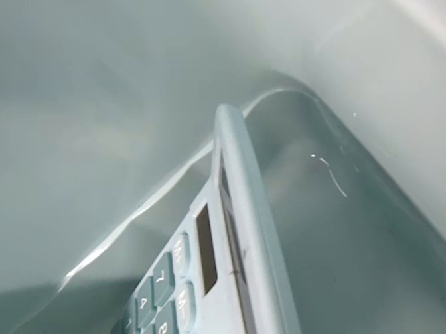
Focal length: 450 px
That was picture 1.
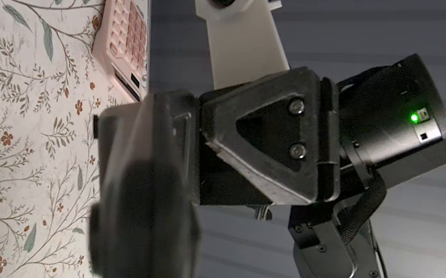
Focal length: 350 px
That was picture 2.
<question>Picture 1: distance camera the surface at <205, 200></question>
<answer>15.7 cm</answer>
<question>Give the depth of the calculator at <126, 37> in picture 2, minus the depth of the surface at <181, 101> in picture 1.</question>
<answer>33.8 cm</answer>
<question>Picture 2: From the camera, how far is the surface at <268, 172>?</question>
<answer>16.0 cm</answer>
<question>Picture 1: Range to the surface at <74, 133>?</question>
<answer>15.5 cm</answer>
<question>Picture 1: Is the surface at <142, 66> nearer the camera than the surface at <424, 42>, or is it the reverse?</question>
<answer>The surface at <424, 42></answer>
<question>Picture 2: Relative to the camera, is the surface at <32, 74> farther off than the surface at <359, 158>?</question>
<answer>Yes</answer>
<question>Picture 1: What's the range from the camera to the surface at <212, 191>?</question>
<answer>15.3 cm</answer>
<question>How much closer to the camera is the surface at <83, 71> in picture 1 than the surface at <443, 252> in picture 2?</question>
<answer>53.0 cm</answer>
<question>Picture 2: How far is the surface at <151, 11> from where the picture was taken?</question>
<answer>69.5 cm</answer>
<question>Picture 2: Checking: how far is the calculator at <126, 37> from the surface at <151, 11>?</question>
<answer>21.4 cm</answer>
